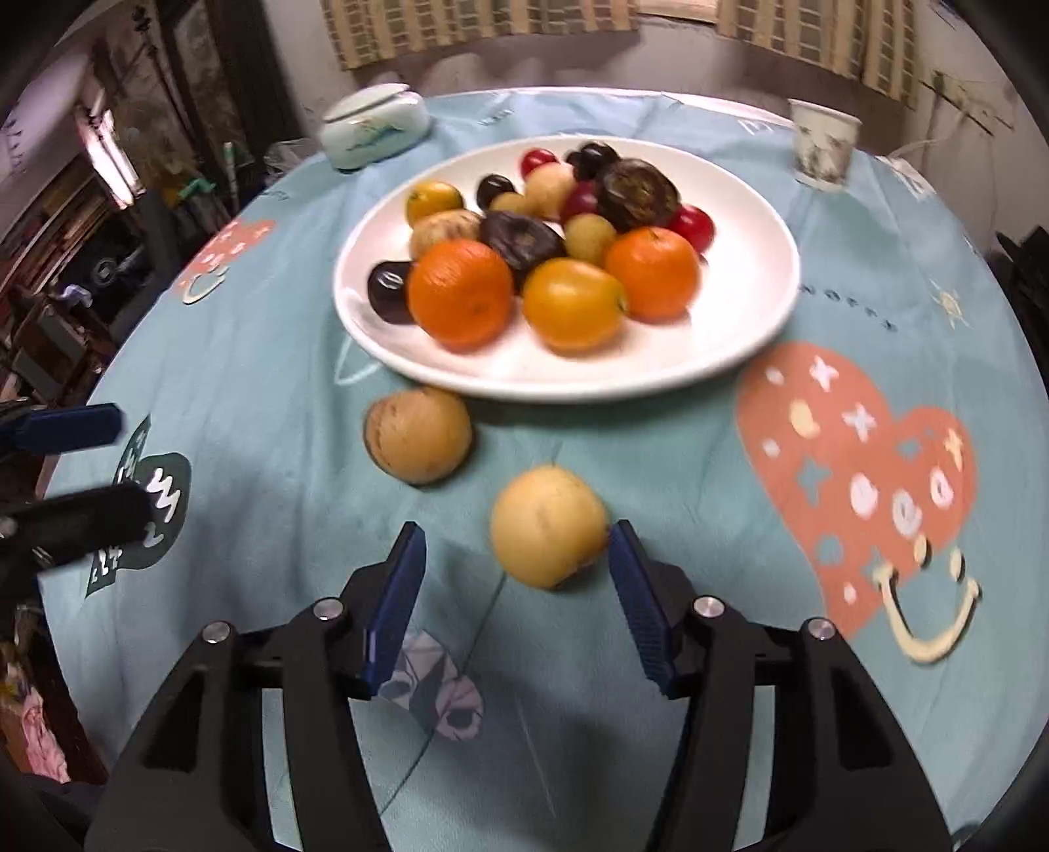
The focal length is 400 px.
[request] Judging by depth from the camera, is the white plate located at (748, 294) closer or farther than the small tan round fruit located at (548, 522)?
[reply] farther
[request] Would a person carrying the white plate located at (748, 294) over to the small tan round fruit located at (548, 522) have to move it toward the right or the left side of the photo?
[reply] left
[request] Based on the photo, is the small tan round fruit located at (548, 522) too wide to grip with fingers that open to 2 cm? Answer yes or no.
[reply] yes
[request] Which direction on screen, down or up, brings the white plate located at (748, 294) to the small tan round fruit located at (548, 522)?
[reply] down
